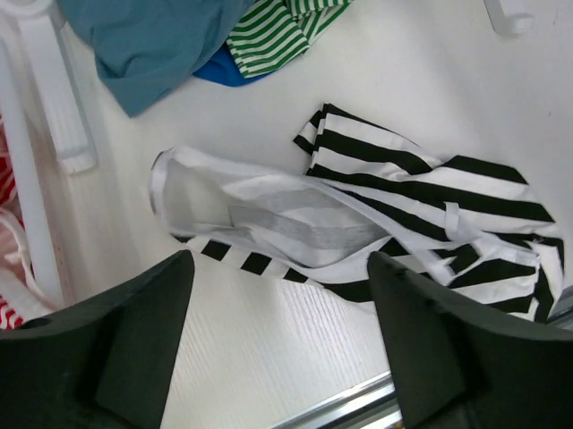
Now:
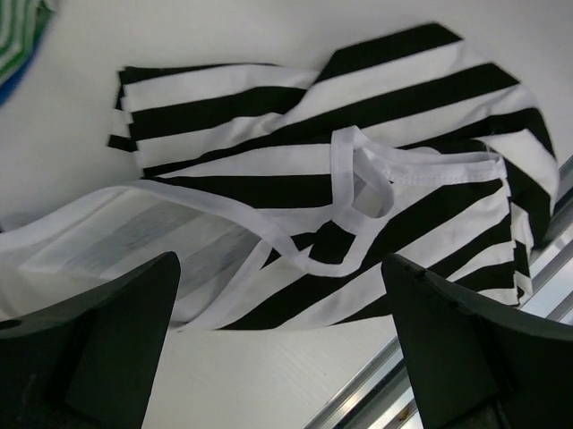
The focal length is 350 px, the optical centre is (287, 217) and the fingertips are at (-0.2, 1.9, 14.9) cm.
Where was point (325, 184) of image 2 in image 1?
[441, 232]
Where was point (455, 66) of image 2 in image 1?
[519, 197]
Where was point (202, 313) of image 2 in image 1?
[328, 265]
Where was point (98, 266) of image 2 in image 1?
[280, 206]
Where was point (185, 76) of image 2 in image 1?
[365, 125]
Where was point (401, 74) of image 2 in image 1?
[488, 186]
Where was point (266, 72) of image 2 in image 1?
[413, 147]
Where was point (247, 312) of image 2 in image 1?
[350, 281]
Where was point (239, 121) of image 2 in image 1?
[389, 165]
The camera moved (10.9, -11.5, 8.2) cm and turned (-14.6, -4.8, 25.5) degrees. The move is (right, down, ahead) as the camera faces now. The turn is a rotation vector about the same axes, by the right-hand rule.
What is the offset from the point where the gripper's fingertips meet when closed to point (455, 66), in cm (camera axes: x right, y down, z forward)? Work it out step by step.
Same point in image 1: (519, 197)
Lens distortion: small
With the camera's turn undone = (519, 197) rotated by (14.6, 4.8, -25.5) degrees = (529, -21)
Disparity in y = -21 - 66 = -87 px
Pixels from centre = -21 - 217 = -238 px
Depth = (focal length · move down - pixels from centre · move ahead) / disparity = (350 · (-11.5) - (-238) · 8.2) / (-87) = (-4025 - (-1951.6)) / (-87) = -2073.4 / (-87) = 23.8 cm
Right of the camera ≈ 11.5 cm
Down from the camera ≈ -10.4 cm
Offset = (right, down, depth) - fingertips = (11.5, -10.4, 23.8) - (-0.2, 1.9, 14.9) = (11.7, -12.3, 8.9) cm
Between the fingers? no
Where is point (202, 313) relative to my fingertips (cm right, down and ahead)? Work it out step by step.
Same point in image 1: (328, 265)
Lens distortion: small
With the camera's turn undone = (328, 265) rotated by (14.6, 4.8, -25.5) degrees = (355, 149)
Disparity in y = 149 - 313 = -164 px
Pixels from centre = 149 - 217 = -68 px
Depth = (focal length · move down - pixels from centre · move ahead) / disparity = (350 · (-11.5) - (-68) · 8.2) / (-164) = (-4025 - (-557.6)) / (-164) = -3467.4 / (-164) = 21.1 cm
Right of the camera = (x - centre x) · depth / focal length = (202 - 287) · 21.1 / 350 = -5.1 cm
Down from the camera = (y - centre y) · depth / focal length = (313 - 217) · 21.1 / 350 = 5.8 cm
Offset = (right, down, depth) - fingertips = (-5.1, 5.8, 21.1) - (-0.2, 1.9, 14.9) = (-4.9, 3.9, 6.2) cm
Between the fingers? no
